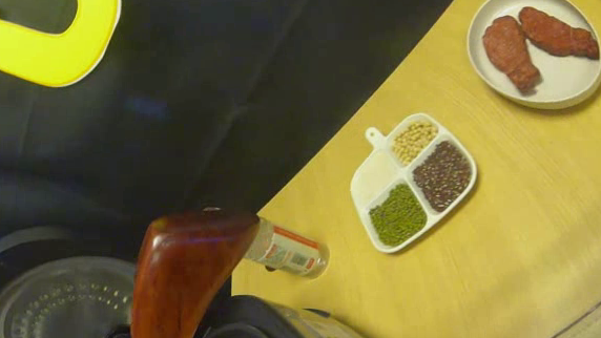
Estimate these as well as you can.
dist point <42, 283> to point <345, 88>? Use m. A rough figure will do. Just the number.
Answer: 0.63
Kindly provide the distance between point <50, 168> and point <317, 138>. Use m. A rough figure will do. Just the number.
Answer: 0.61
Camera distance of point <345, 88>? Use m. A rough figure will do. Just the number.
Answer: 0.67
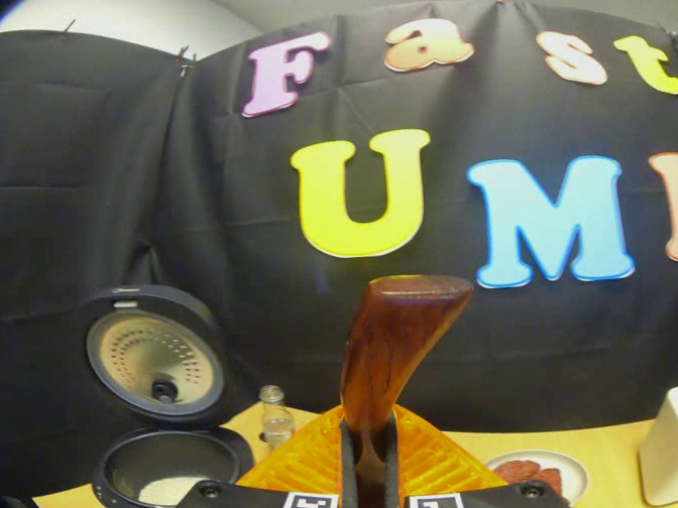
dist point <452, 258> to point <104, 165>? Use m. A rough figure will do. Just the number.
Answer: 1.11
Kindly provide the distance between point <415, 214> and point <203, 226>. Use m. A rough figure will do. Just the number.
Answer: 0.61
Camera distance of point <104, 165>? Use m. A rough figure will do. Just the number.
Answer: 0.83
